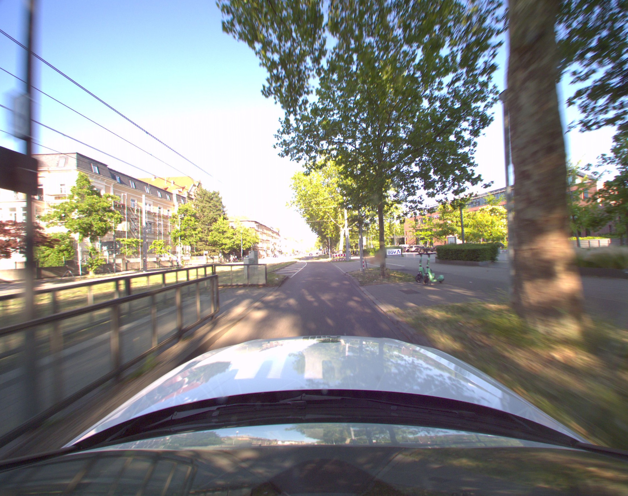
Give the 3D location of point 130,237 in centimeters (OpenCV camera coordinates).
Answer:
(-3636, -173, 4549)

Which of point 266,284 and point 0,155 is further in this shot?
point 266,284

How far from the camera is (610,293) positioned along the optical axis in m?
5.62

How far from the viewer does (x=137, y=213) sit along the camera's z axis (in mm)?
47733

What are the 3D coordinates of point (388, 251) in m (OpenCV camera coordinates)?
(10.14, 0.68, 33.77)

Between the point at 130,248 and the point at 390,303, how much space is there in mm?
54708

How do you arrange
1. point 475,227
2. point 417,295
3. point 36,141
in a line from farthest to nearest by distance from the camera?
point 475,227 > point 417,295 > point 36,141

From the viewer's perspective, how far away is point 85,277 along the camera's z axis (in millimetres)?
23665

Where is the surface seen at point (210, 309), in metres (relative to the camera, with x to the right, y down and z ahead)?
(-2.30, 1.31, 5.01)

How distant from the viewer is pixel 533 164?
3.06m

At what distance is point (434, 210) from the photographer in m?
11.7

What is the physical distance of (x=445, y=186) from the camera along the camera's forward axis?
11.0m

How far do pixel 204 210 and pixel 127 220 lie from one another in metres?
19.0

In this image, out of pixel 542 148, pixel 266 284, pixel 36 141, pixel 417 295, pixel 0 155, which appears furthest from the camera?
pixel 266 284

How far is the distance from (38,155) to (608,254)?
1347cm

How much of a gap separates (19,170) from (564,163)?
591 centimetres

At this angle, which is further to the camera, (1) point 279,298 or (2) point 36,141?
(1) point 279,298

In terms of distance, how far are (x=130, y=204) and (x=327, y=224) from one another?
127 ft

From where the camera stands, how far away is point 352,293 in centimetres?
794

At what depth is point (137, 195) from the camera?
157 ft

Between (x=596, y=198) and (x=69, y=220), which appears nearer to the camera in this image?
(x=596, y=198)

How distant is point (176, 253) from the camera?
59.0 m

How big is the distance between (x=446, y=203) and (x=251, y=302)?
1013cm
